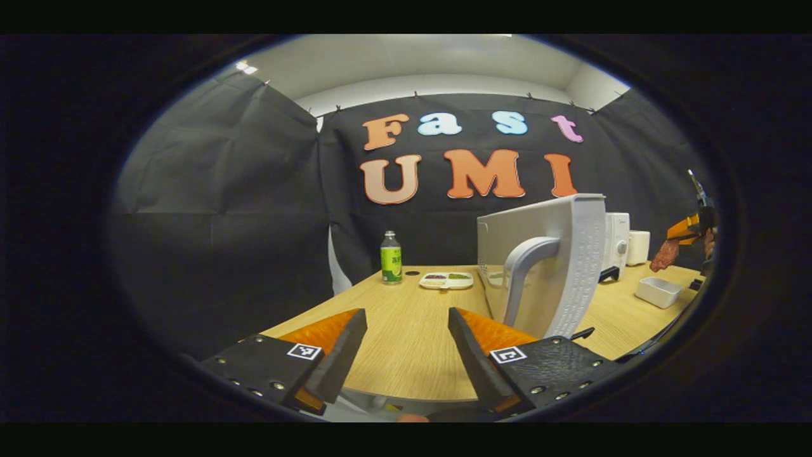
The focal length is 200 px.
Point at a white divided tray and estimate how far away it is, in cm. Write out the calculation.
Pixel: (432, 283)
Endpoints: (420, 280), (473, 280)
Size in pixels = 473 - 420 = 53 px
True size: about 17.4 cm
Depth = focal length * true size / size in pixels = 200 * 17.4 / 53 = 65.7 cm
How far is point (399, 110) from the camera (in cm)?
95.3
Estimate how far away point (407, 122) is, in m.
0.943
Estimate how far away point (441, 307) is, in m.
0.439
